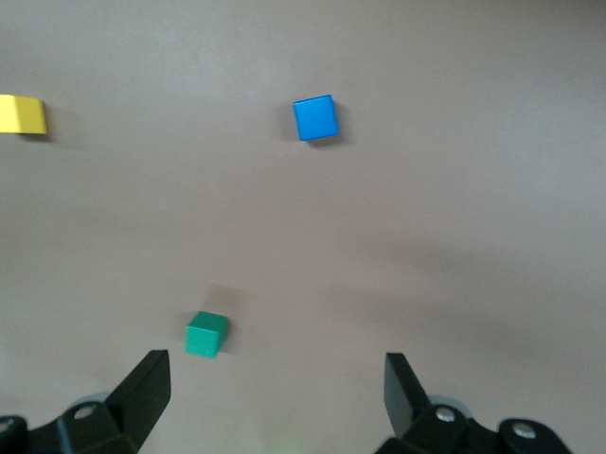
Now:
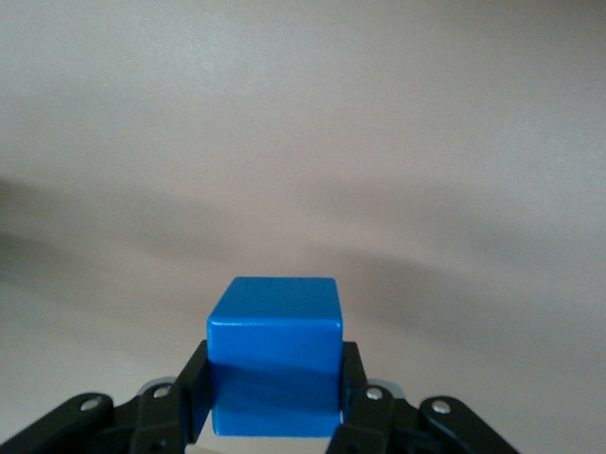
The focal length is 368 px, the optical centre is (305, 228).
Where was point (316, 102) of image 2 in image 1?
[286, 28]
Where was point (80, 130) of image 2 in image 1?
[141, 55]
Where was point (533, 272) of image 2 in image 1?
[429, 131]
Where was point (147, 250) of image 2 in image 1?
[182, 134]
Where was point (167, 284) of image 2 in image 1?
[195, 158]
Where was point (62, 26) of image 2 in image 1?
out of view
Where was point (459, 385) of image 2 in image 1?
[391, 218]
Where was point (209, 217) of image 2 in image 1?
[222, 108]
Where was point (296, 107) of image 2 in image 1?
[274, 32]
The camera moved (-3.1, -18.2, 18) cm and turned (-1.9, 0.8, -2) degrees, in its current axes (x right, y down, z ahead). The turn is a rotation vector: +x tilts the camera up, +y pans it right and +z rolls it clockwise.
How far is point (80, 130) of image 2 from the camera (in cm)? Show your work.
Match in image 1: (141, 55)
Lens distortion: small
Corrected for the turn = (141, 55) rotated by (1.9, -0.8, 2) degrees = (139, 33)
Shift in y = 33 - 130 = -97 px
Pixels from centre = 33 - 228 = -195 px
Depth = (focal length * move down - pixels from centre * move ahead) / shift = (368 * (-18.2) - (-195) * 18) / (-97) = (-6697.6 - (-3510)) / (-97) = -3187.6 / (-97) = 32.9 cm
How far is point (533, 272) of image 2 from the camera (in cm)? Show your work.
Match in image 1: (429, 131)
Lens distortion: small
Corrected for the turn = (429, 131) rotated by (1.9, -0.8, 2) degrees = (428, 123)
Shift in y = 123 - 272 = -149 px
Pixels from centre = 123 - 228 = -105 px
Depth = (focal length * move down - pixels from centre * move ahead) / shift = (368 * (-18.2) - (-105) * 18) / (-149) = (-6697.6 - (-1890)) / (-149) = -4807.6 / (-149) = 32.3 cm
